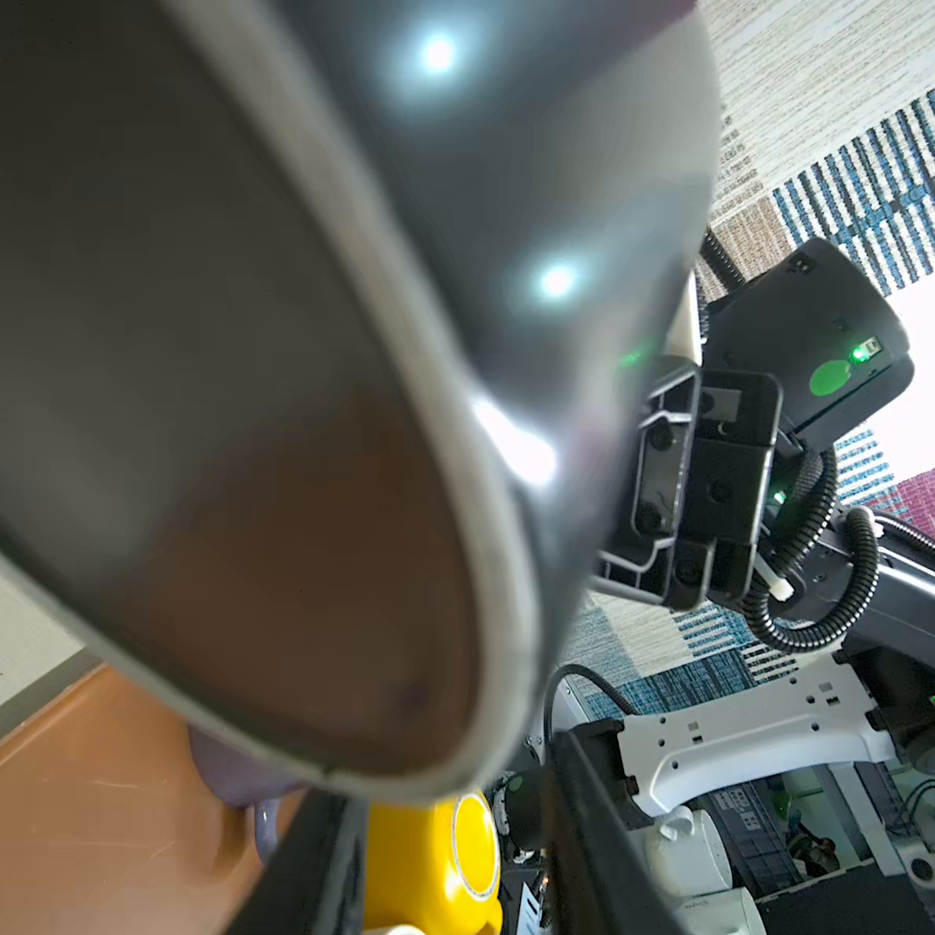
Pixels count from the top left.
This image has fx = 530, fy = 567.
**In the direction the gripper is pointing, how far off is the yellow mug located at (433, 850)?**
approximately 11.1 cm

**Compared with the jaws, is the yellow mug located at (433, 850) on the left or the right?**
left

